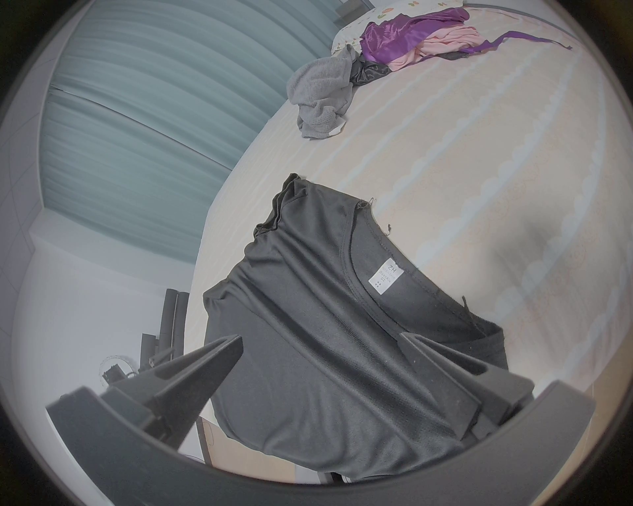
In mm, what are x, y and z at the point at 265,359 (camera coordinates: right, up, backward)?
(-77, -164, -231)

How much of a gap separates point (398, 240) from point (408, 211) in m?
0.03

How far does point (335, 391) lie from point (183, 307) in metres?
2.50

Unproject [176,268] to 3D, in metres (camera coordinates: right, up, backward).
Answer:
(-1.999, -0.224, -2.027)

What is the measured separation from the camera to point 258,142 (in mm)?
819

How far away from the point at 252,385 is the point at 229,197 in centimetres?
82.1

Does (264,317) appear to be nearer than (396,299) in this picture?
No

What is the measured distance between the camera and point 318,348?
0.18 meters

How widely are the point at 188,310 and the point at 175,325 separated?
1.47 metres

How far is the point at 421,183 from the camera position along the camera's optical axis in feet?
0.51

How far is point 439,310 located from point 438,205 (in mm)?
96

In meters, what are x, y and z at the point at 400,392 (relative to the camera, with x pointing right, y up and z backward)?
(0.070, -0.115, -0.107)

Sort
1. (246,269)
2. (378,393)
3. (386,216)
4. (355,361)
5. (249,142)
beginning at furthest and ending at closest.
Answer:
1. (249,142)
2. (246,269)
3. (386,216)
4. (355,361)
5. (378,393)

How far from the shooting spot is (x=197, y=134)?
1051 mm

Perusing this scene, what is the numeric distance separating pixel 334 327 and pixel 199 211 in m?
2.02

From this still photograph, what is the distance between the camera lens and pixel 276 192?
1.254 ft

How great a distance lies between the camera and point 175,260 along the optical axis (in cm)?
210.3

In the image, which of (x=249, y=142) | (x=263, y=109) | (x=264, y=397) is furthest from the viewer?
(x=249, y=142)

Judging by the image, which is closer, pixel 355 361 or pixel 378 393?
pixel 378 393

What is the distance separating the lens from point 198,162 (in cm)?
123.6

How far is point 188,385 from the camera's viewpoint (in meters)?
0.04

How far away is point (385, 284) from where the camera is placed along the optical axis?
0.16 m
